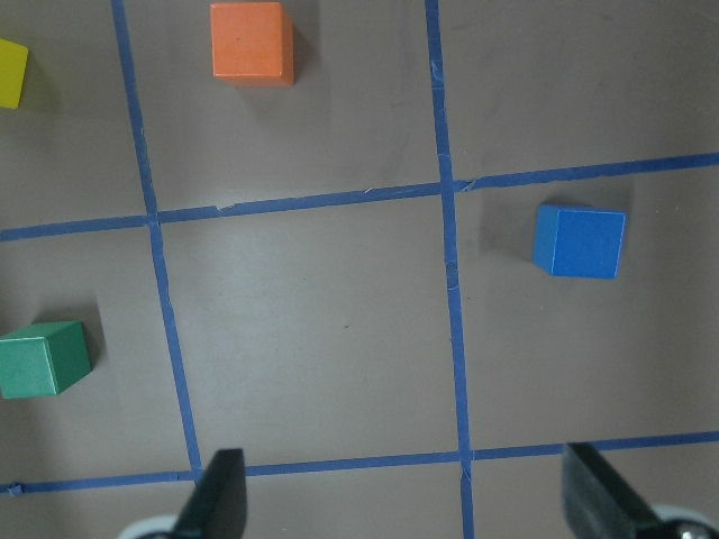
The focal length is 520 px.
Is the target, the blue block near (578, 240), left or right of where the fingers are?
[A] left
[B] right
B
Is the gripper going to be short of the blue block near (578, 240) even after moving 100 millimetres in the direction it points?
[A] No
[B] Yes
B
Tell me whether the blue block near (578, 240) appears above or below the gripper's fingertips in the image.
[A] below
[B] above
B
